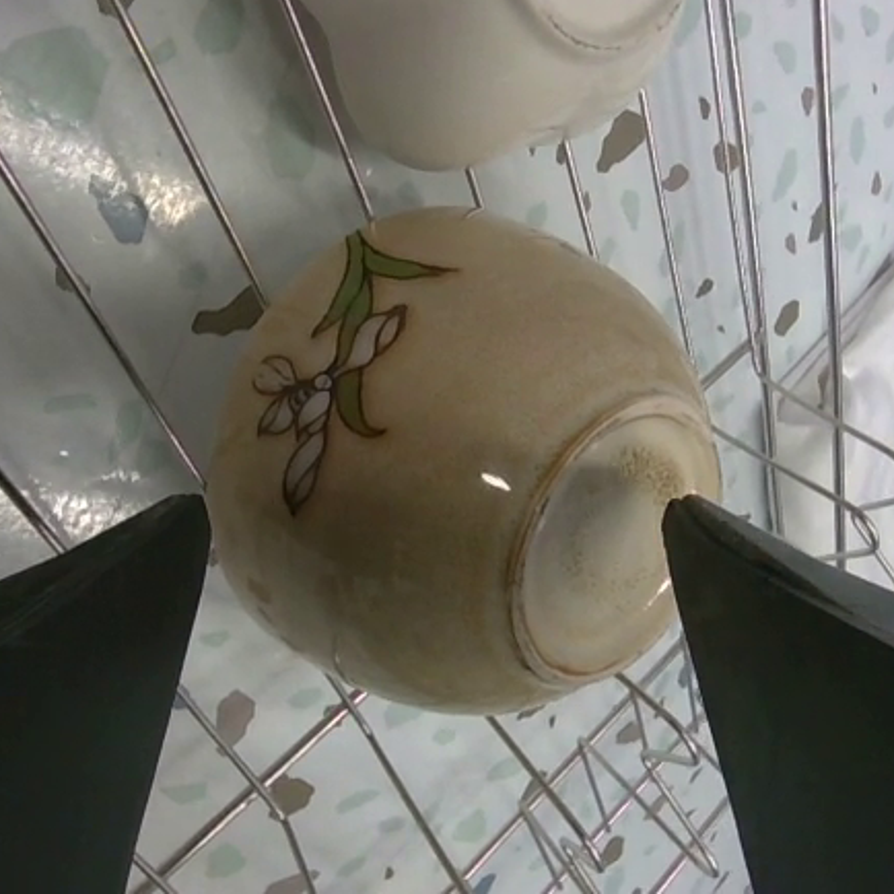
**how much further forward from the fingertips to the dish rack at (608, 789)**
1.0 inches.

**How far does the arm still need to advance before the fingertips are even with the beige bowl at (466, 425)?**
0.2 inches.

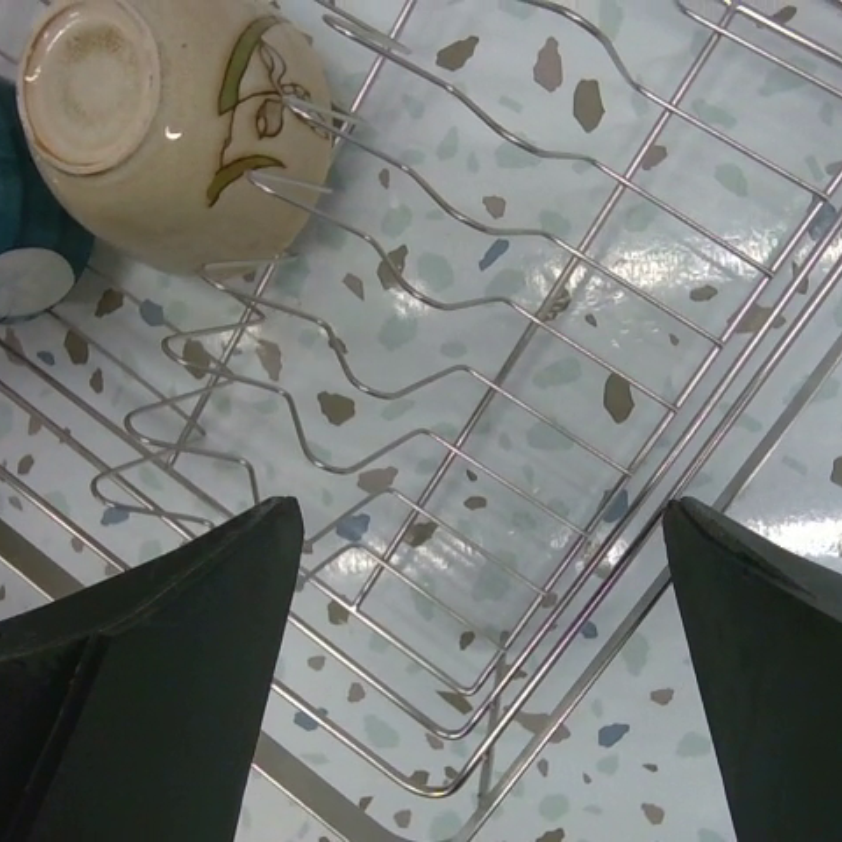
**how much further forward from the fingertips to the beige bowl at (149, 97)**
5.7 inches.

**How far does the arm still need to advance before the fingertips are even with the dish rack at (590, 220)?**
6.6 inches.

